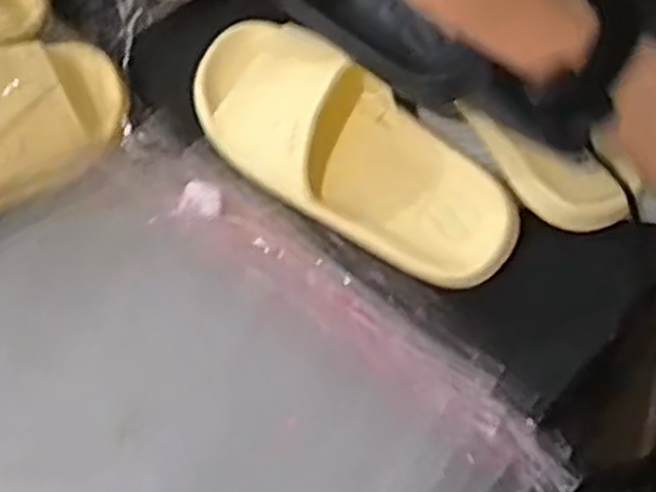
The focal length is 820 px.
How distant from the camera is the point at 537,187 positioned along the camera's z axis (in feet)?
1.70

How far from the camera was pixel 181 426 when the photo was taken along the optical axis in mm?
495

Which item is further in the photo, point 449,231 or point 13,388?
point 449,231

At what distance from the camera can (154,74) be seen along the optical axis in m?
0.64

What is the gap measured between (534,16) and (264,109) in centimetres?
24.7

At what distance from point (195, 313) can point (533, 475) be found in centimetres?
22.4

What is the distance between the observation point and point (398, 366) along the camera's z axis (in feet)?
1.65

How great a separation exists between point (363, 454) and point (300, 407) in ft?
0.15

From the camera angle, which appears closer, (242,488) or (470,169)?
(242,488)

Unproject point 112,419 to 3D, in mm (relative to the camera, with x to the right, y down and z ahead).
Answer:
(-124, 98, 492)

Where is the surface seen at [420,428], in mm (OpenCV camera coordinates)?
(54, 103, 486)

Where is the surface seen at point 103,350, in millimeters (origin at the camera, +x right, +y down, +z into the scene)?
(-134, 61, 506)

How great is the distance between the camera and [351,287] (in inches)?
21.13

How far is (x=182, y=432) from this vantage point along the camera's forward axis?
49.3cm

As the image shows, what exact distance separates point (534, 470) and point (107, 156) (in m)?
0.34

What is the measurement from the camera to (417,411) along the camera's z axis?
1.604 feet

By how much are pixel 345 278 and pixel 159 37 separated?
26.6cm

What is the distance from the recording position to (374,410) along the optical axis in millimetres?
495

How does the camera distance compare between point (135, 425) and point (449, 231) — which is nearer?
point (135, 425)

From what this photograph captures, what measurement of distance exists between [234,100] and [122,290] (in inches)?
5.96

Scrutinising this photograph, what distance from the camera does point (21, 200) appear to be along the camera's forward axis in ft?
1.82
